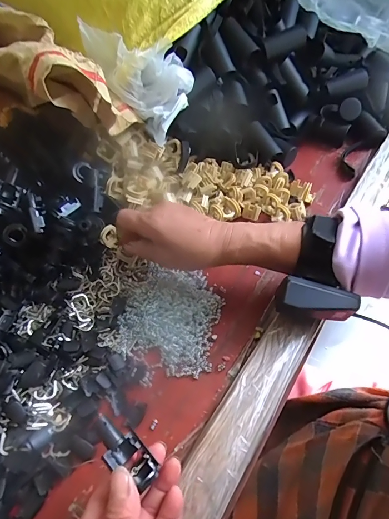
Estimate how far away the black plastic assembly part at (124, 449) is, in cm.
23.2
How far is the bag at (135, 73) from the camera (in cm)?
42.8
